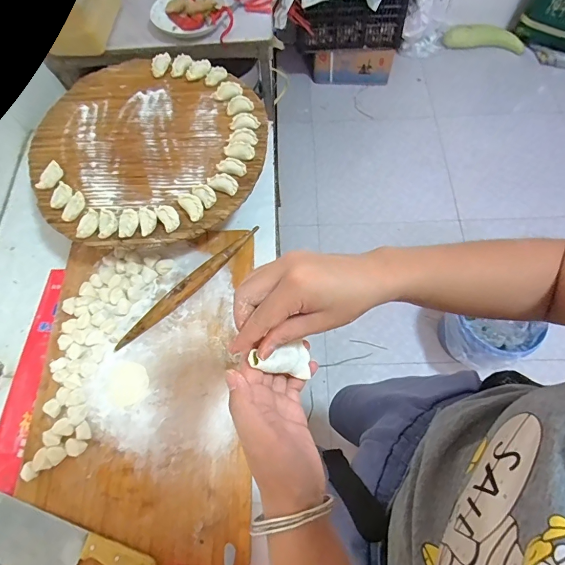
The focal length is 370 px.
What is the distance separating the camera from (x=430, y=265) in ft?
0.99

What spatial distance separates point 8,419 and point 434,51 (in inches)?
98.24

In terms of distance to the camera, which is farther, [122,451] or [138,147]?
[138,147]

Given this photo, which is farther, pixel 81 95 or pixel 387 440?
pixel 81 95

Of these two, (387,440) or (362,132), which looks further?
(362,132)

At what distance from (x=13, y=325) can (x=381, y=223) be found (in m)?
1.30

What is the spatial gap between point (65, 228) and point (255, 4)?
2.784 ft

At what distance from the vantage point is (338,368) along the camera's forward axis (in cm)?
136.6

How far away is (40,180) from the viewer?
67.6 cm

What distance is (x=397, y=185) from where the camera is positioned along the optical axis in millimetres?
1645

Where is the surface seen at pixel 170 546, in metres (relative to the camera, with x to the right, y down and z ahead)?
(-0.165, 0.387, 0.543)

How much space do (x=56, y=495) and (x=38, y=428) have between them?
11.0 cm

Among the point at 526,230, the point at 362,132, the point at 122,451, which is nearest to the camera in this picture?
the point at 122,451

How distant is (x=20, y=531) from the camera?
55.2cm

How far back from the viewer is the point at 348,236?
5.074 feet

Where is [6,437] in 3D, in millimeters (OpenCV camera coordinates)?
(-472, 265, 633)

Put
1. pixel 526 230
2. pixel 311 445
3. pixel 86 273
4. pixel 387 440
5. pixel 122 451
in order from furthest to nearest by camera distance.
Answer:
pixel 526 230
pixel 86 273
pixel 122 451
pixel 387 440
pixel 311 445

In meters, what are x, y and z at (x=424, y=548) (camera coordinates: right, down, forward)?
(0.110, 0.208, 0.289)

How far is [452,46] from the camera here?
2096mm

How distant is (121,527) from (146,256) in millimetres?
456

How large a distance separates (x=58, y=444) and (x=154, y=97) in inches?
27.07

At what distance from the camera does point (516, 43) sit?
200.6 centimetres

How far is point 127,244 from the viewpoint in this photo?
0.65 metres
